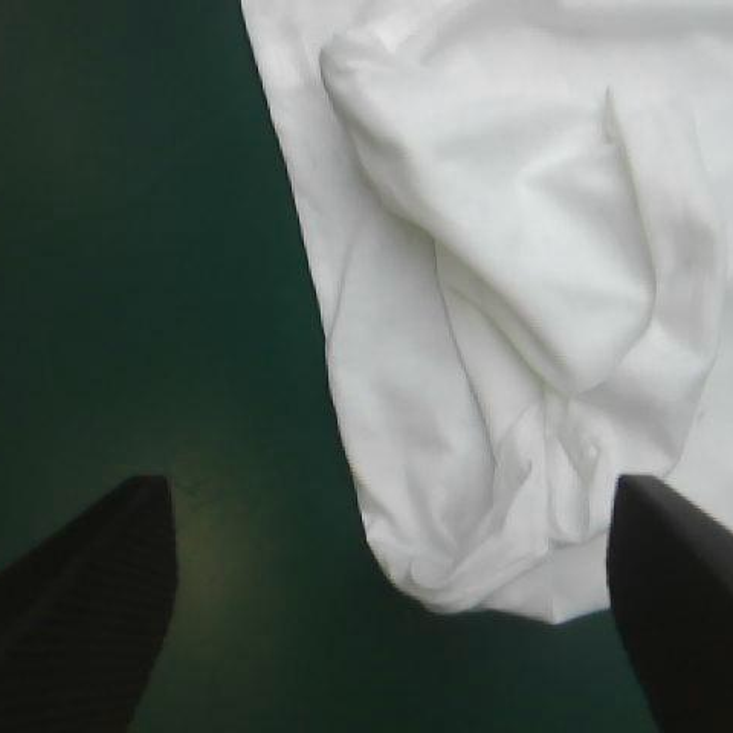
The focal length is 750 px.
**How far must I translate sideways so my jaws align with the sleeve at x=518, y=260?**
With respect to the gripper tips, the lateral displacement of the sleeve at x=518, y=260 is 4.6 centimetres to the right.

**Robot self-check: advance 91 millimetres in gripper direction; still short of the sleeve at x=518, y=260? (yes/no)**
Yes

